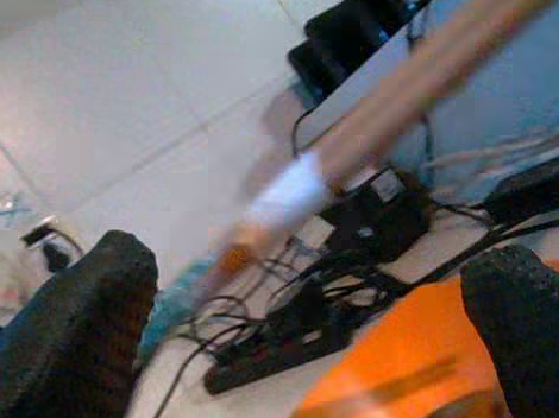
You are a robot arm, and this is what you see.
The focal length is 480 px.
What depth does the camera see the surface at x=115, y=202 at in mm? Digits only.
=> 767
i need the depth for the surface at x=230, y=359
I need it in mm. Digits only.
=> 623
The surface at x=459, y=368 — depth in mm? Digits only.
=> 286
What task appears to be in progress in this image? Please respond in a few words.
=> Possibly handling a wooden stick
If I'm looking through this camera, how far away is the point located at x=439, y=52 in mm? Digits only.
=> 99
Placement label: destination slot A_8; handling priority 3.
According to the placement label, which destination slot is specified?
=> The specified destination slot is A_8.
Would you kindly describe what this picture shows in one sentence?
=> The picture shows a blurred, wooden-looking stick with a white band extending diagonally over a pale tiled floor, with tangled black cables, an orange surface and two dark gripper fingers also in view.
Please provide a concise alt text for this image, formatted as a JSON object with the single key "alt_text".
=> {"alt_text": "Blurred wooden stick between two dark gripper fingers, above a tiled floor with tangled black cables"}
